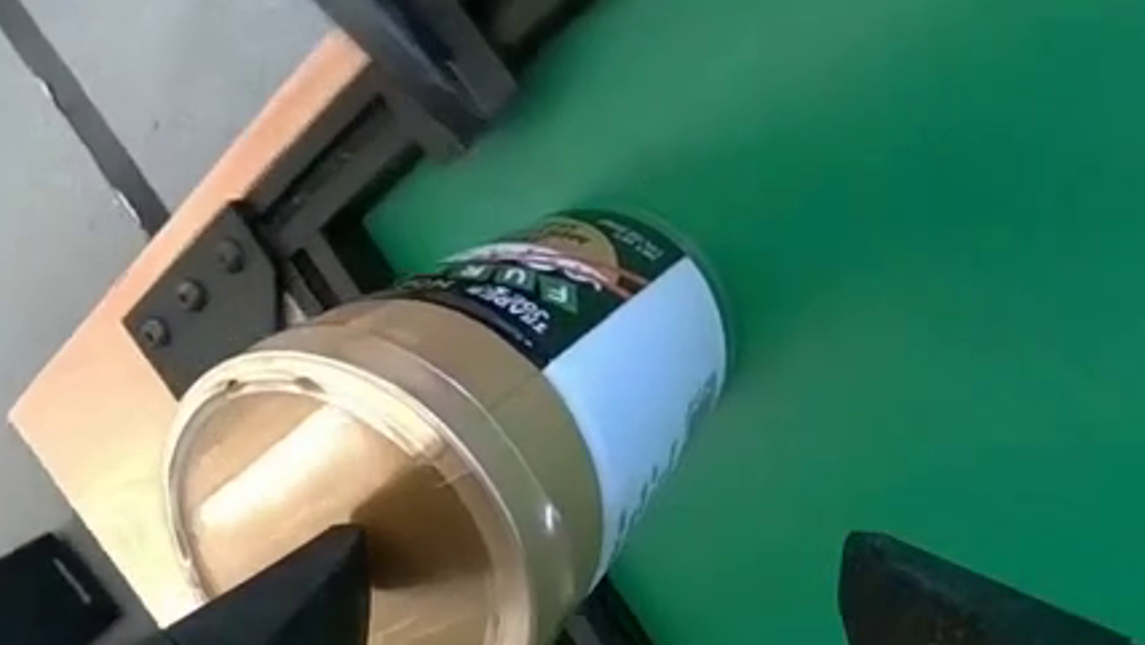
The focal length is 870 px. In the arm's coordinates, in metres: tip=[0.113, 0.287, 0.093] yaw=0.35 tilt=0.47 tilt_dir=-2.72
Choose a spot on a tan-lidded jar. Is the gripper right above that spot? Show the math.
Tan-lidded jar: at (426, 424)
Where the gripper would land: (596, 562)
Error right in the image: about -0.017 m
Error up in the image: about 0.020 m
Image right, in the arm's axes = (cos(yaw), sin(yaw)) = (cos(0.35), sin(0.35)) = (0.939, 0.343)
Image up, in the arm's axes = (-sin(yaw), cos(yaw)) = (-0.343, 0.939)
Move = error right * image right + error up * image up = -0.017 * (0.939, 0.343) + 0.020 * (-0.343, 0.939) = (-0.023, 0.013) m
Goal = tip + move = (0.113, 0.287) + (-0.023, 0.013) = (0.090, 0.300) m
Length of the move = sqrt((-0.023)^2 + 0.013^2) = 0.026 m
Lined up (within 0.02 m)? 0.026 >= 0.02, so no
